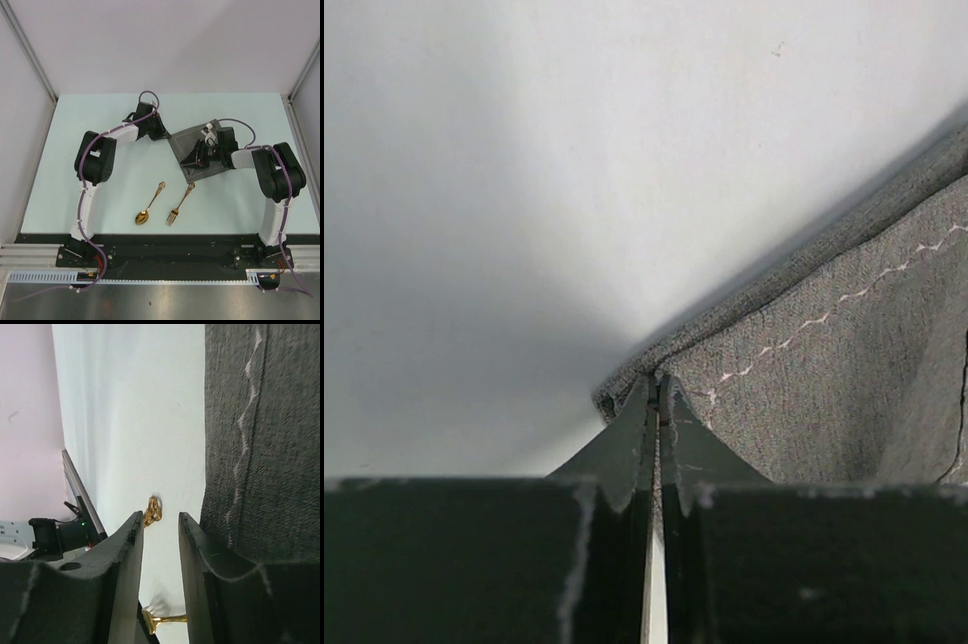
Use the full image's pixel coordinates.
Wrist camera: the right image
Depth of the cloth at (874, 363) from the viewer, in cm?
I'd estimate 23 cm.
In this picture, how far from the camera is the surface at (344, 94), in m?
The depth is 0.09 m.
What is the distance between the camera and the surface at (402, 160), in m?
It's 0.10 m away.
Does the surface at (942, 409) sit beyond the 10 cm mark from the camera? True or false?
true
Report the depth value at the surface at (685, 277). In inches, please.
I'd estimate 6 in.
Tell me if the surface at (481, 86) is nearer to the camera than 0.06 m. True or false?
false
